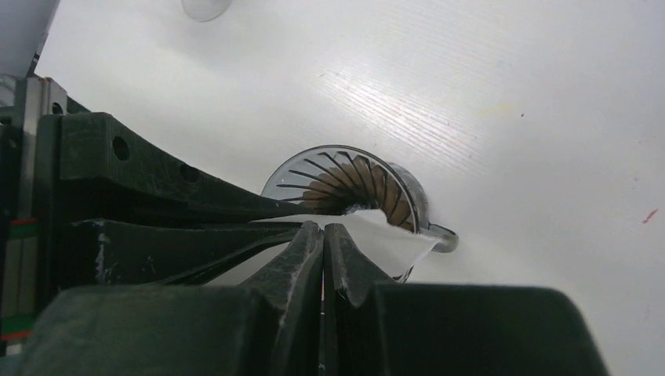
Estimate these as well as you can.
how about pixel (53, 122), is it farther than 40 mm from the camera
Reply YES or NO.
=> YES
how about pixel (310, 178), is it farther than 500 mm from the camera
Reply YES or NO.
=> NO
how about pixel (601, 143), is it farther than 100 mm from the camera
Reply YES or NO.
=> YES
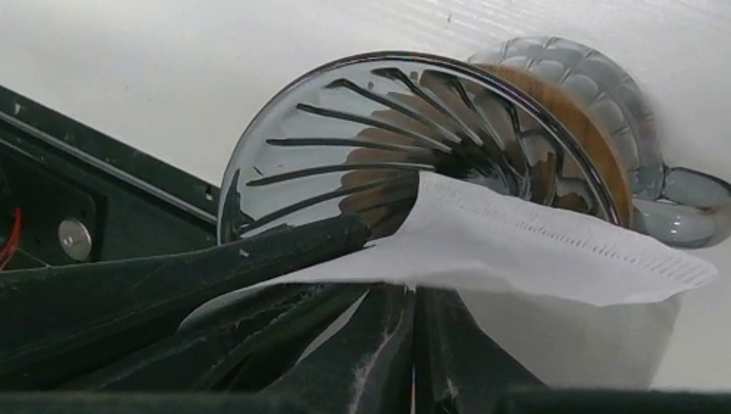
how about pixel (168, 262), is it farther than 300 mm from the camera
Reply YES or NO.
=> NO
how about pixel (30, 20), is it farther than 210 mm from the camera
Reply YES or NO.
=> YES
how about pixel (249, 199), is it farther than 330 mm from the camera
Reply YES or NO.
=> NO
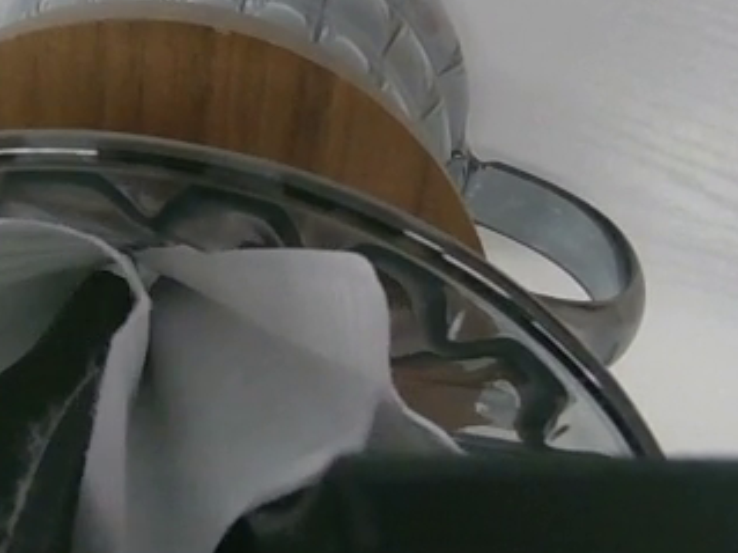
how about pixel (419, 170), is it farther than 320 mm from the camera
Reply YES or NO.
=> NO
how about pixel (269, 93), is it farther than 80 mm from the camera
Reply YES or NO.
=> YES
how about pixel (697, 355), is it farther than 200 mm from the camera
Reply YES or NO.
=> YES
